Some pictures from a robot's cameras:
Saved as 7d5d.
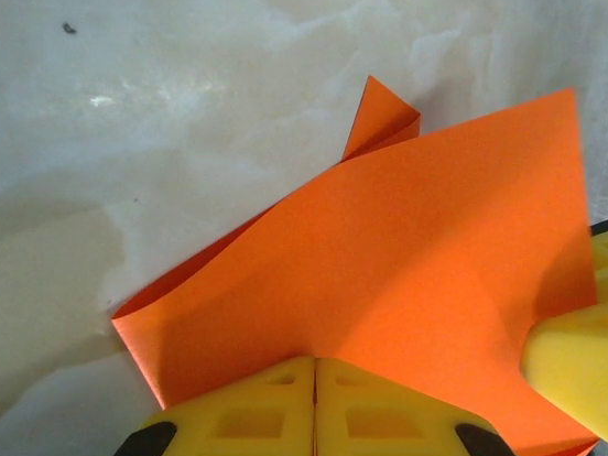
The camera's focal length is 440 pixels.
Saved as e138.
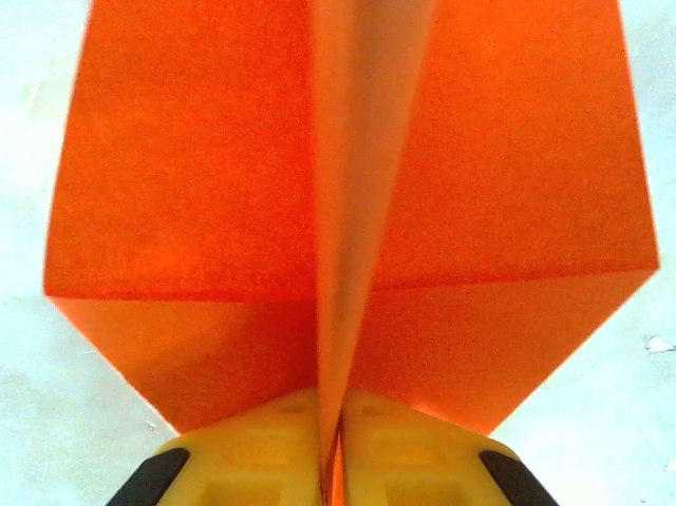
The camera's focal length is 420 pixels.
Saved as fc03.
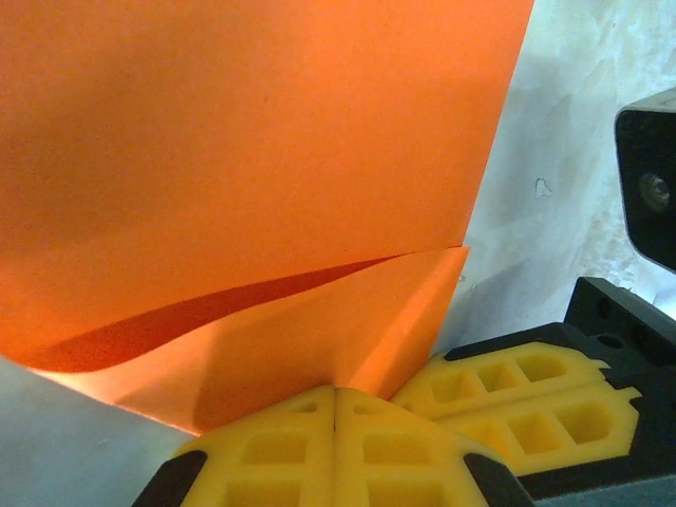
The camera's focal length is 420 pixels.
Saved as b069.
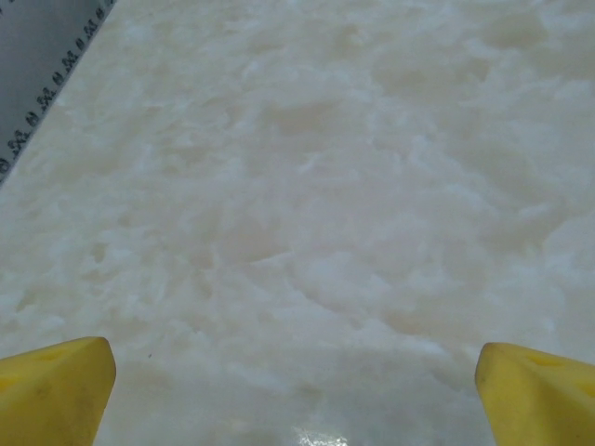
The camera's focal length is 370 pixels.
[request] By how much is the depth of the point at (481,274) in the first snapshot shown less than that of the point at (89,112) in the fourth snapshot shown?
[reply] 19.2 cm
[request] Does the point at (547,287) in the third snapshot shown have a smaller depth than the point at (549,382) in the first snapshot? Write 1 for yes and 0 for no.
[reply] 0
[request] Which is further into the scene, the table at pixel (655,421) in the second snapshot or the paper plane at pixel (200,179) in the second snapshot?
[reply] the table
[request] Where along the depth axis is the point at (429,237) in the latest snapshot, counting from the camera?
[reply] approx. 17.9 cm
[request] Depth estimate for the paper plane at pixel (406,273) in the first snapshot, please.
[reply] approx. 9.2 cm
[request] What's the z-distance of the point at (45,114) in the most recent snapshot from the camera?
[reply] approx. 30.2 cm
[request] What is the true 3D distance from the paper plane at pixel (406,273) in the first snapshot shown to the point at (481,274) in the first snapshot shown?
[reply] approx. 1.8 cm
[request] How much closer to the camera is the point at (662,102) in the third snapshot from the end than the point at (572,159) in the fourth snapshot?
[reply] 9.4 cm
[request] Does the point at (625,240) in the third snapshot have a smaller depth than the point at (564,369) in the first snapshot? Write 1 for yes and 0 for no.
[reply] 0
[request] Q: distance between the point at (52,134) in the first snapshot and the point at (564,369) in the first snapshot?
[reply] approx. 10.3 cm
